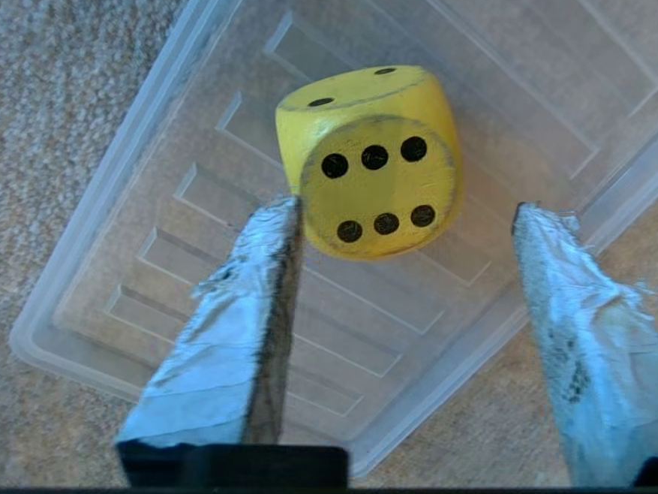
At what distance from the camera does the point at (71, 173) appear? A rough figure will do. About 20cm
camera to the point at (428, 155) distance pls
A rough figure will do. About 14cm
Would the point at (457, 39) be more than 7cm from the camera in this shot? Yes
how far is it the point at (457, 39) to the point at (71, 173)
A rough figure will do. About 16cm
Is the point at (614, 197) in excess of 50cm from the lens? No
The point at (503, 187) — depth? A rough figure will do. About 20cm
